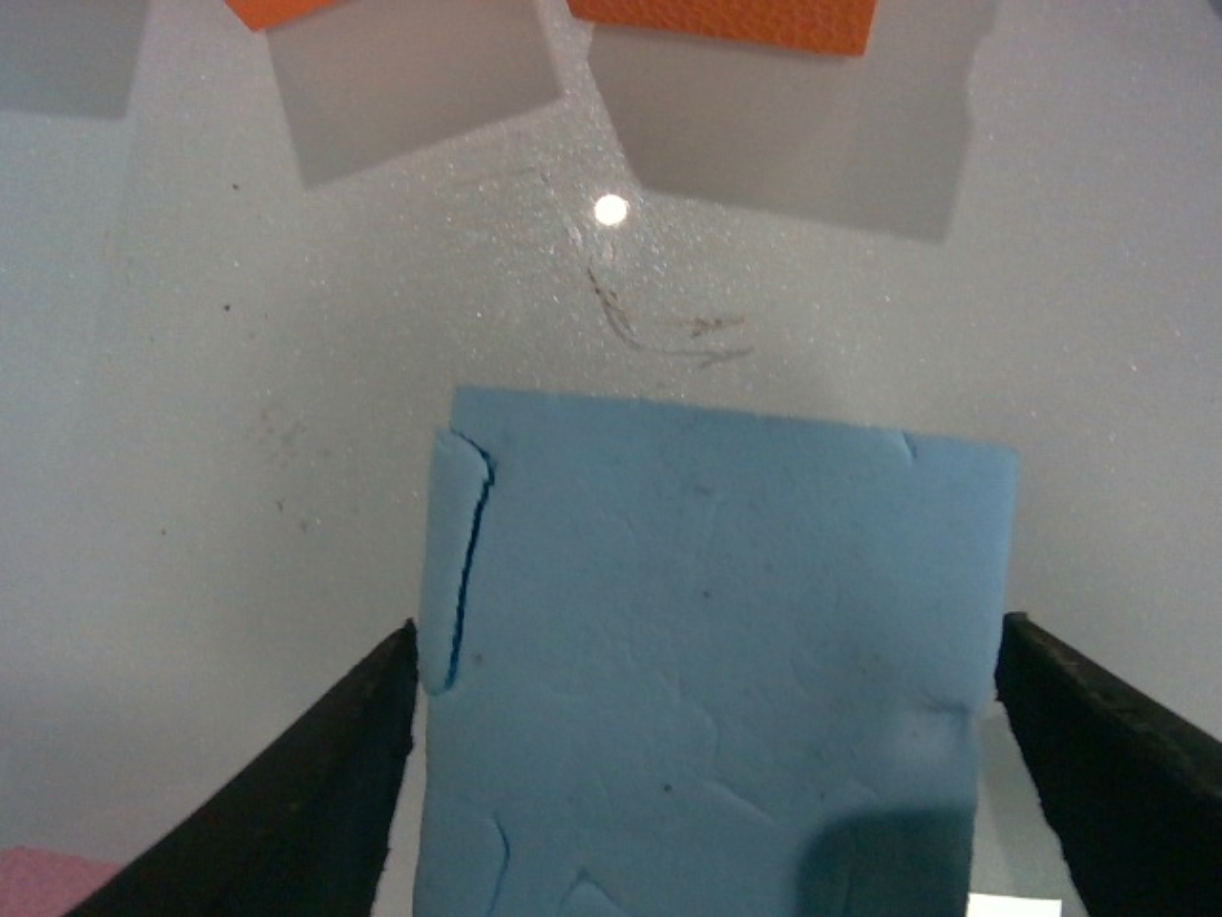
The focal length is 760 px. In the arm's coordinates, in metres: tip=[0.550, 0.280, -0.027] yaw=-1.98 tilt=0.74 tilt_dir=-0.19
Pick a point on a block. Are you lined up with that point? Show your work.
Block: pixel (707, 667)
Going straight down, the gripper lands at: (672, 638)
Error right in the image ≈ 0.006 m
Error up in the image ≈ -0.003 m
Image right, in the arm's axes = (cos(yaw), sin(yaw)) = (cos(-1.98), sin(-1.98)) = (-0.398, -0.917)
Image up, in the arm's axes = (-sin(yaw), cos(yaw)) = (0.917, -0.398)
Move = error right × image right + error up × image up = 0.006 × (-0.398, -0.917) + (-0.003) × (0.917, -0.398) = (-0.005, -0.004) m
New position = tip + move = (0.550, 0.280) + (-0.005, -0.004) = (0.545, 0.276) m
Distance to move = √((-0.005)² + (-0.004)²) = 0.006 m
Lined up (within 0.02 m)? 0.006 < 0.02, so yes
